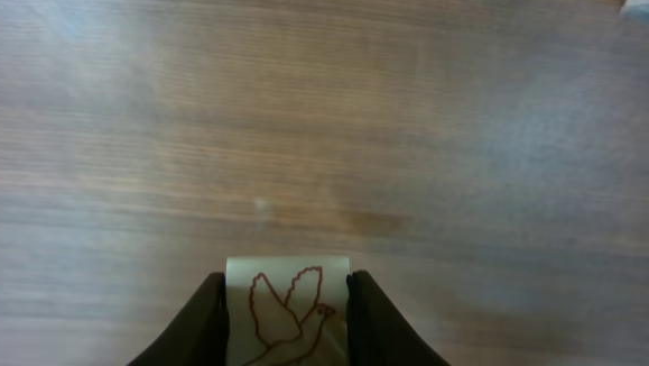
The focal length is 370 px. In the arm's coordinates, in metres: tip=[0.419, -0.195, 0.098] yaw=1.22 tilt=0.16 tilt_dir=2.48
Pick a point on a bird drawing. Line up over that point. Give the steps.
Bird drawing: at (291, 316)
Spot straight below the gripper: (288, 293)
Error right in the image ≈ 0.000 m
Error up in the image ≈ 0.002 m
Image right, in the arm's axes = (cos(yaw), sin(yaw)) = (cos(1.22), sin(1.22)) = (0.344, 0.939)
Image up, in the arm's axes = (-sin(yaw), cos(yaw)) = (-0.939, 0.344)
Move = error right × image right + error up × image up = 0.000 × (0.344, 0.939) + 0.002 × (-0.939, 0.344) = (-0.002, 0.001) m
Target = tip + move = (0.419, -0.195) + (-0.002, 0.001) = (0.417, -0.194) m
Length of the move = √((-0.002)² + 0.001²) = 0.002 m
Lined up to begin with (within 0.02 m)? 0.002 < 0.02, so yes
